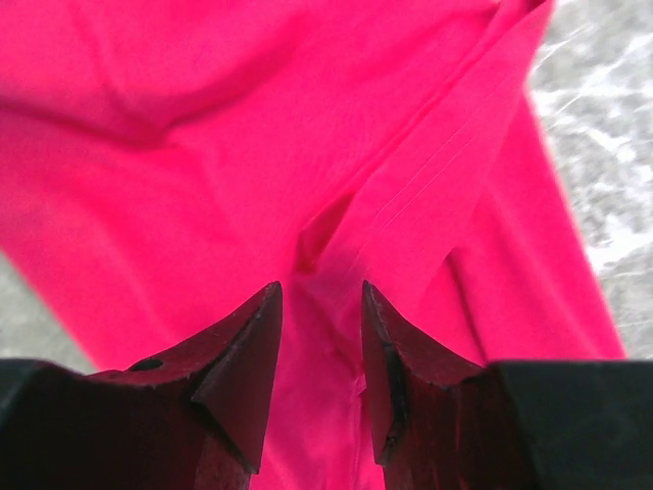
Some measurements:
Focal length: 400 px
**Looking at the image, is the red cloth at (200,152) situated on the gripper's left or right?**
Left

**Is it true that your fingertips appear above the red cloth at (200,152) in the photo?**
No

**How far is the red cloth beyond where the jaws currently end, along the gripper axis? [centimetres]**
5 centimeters

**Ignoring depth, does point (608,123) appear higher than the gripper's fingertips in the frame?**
Yes

